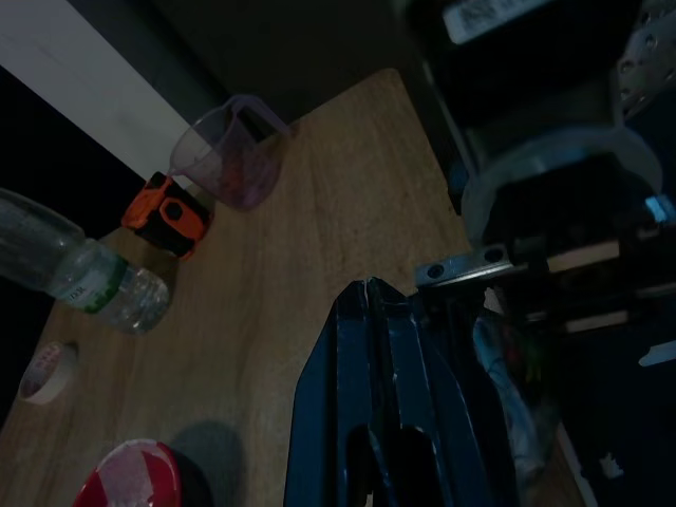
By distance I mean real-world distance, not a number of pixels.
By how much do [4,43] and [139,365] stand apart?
0.450 m

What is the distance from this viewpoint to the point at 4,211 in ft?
1.299

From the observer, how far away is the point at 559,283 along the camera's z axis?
0.416 feet

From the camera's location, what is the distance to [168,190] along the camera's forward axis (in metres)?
0.519

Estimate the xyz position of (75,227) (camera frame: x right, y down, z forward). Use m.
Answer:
(-0.282, -0.022, 0.451)

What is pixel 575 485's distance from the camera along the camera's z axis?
0.753ft

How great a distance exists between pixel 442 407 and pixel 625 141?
0.337 ft

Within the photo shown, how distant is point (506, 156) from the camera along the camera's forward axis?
13.3 centimetres

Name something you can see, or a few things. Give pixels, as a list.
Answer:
- pouch (508, 375)

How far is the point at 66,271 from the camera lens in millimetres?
429

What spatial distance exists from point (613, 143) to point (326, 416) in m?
0.112

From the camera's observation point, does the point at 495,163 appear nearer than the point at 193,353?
Yes

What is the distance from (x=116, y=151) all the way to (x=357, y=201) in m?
0.447

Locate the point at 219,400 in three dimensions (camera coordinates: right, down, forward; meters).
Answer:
(-0.113, 0.137, 0.389)

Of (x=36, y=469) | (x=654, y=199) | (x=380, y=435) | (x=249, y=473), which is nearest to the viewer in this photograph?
(x=380, y=435)

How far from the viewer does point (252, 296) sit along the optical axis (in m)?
0.446

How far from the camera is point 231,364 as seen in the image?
40.6 cm

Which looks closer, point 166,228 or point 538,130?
point 538,130
